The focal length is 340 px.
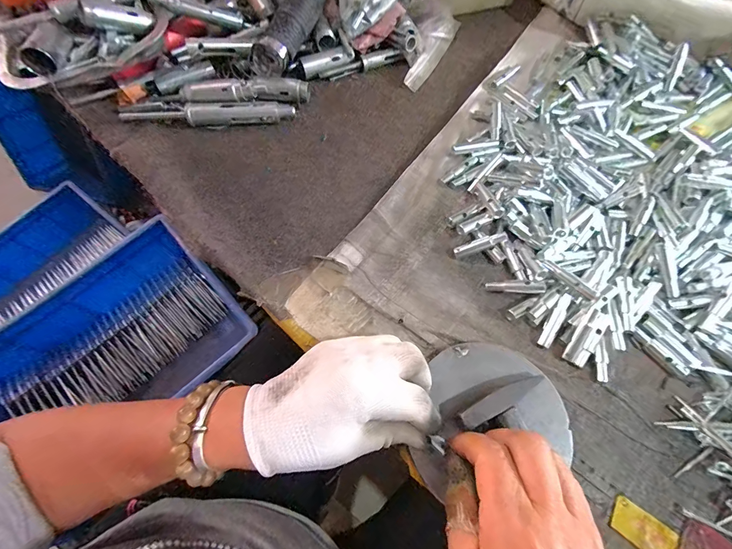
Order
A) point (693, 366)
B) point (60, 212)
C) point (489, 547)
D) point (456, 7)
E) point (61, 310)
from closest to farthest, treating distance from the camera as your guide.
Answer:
point (489, 547) < point (693, 366) < point (456, 7) < point (61, 310) < point (60, 212)

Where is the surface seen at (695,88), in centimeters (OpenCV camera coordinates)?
(40.3, -22.7, 41.9)

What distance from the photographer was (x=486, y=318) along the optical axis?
1.026 feet

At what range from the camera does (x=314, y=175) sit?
38.5 centimetres

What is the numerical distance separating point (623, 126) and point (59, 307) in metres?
0.828

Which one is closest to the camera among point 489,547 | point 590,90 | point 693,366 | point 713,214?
point 489,547

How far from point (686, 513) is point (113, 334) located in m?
0.755

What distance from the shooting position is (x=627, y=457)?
10.67 inches

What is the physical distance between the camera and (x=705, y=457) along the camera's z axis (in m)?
0.270

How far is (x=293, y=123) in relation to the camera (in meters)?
0.413

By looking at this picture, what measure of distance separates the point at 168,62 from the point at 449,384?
49.9cm

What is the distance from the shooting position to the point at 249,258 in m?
0.338

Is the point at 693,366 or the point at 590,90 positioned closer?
the point at 693,366

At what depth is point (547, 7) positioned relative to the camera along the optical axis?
481 millimetres

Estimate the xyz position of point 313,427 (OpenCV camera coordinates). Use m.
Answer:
(-0.033, 0.097, 0.218)

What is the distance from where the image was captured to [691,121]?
401 millimetres

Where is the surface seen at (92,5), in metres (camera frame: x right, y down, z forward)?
(-0.284, -0.279, 0.355)

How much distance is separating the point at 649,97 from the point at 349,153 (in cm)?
37.0

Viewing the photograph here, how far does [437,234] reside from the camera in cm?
35.2

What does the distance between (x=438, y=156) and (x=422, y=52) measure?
6.55 inches

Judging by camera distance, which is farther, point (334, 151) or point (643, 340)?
point (334, 151)

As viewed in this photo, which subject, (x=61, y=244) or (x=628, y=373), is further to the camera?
(x=61, y=244)

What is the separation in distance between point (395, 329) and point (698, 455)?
258mm
